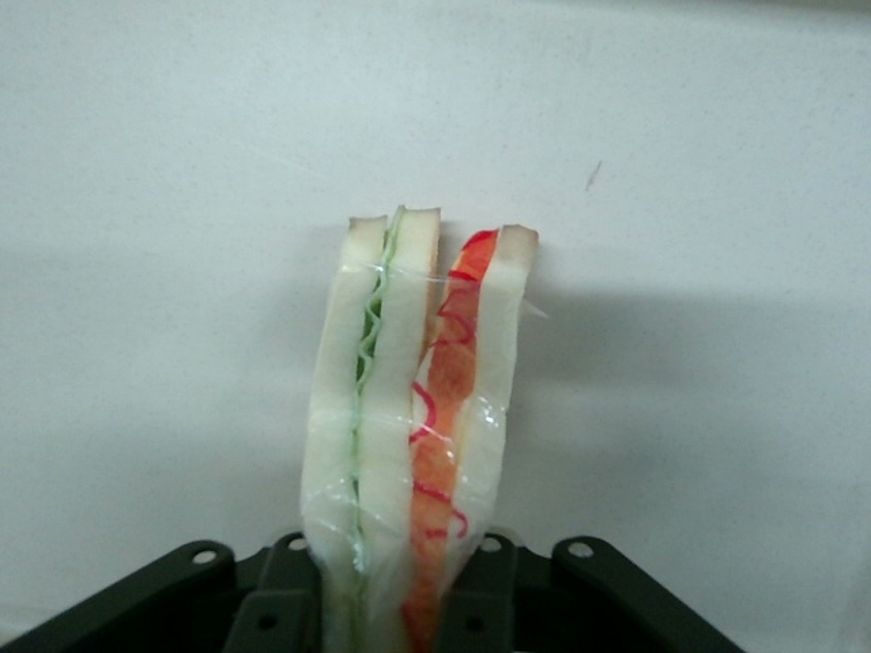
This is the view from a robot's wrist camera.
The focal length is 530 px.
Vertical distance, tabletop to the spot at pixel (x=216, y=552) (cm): 7.7
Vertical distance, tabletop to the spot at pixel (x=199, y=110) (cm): 0.0
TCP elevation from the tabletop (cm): 2.9
